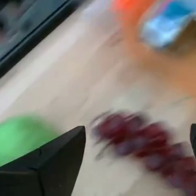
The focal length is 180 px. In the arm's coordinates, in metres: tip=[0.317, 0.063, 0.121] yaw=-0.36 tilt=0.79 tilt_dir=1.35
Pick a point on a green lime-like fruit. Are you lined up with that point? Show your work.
Green lime-like fruit: at (13, 138)
Where the gripper would land if it went straight down: (142, 156)
Gap right in the picture ≈ -0.141 m
Gap up in the picture ≈ 0.014 m
Picture right, in the arm's axes = (cos(yaw), sin(yaw)) = (cos(-0.36), sin(-0.36)) = (0.936, -0.352)
Picture up, in the arm's axes = (-sin(yaw), cos(yaw)) = (0.352, 0.936)
Move = gap right × picture right + gap up × picture up = -0.141 × (0.936, -0.352) + 0.014 × (0.352, 0.936) = (-0.127, 0.063) m
New position = tip + move = (0.317, 0.063) + (-0.127, 0.063) = (0.190, 0.126) m
Distance to move = √((-0.127)² + 0.063²) = 0.142 m
Lined up (within 0.02 m)? 0.142 ≥ 0.02, so no
